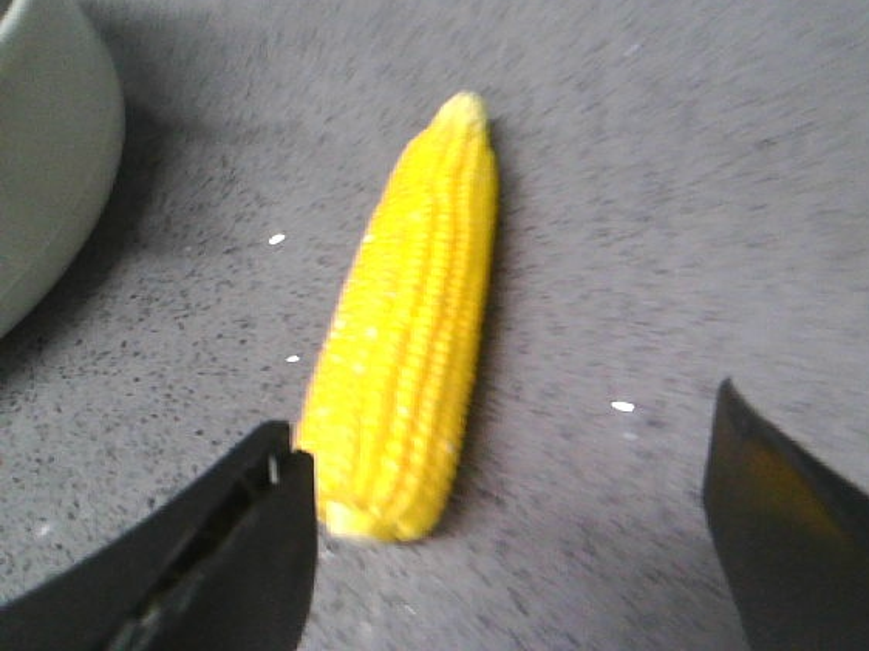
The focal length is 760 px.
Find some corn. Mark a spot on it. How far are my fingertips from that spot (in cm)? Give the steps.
Where the fingertips would meet: at (510, 471), depth ≈ 11.7 cm
Corn: at (393, 379), depth ≈ 23.9 cm
Forward = object depth - fingertip depth = 23.9 - 11.7 = 12.2 cm
Right of the fingertips ≈ -3.3 cm
Down from the fingertips ≈ 0.5 cm
Distance = √(forward² + right² + down²) = √(12.2² + (-3.3)² + 0.5²) = 12.6 cm
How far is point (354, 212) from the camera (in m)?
0.336
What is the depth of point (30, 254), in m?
0.290
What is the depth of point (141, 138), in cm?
37.6
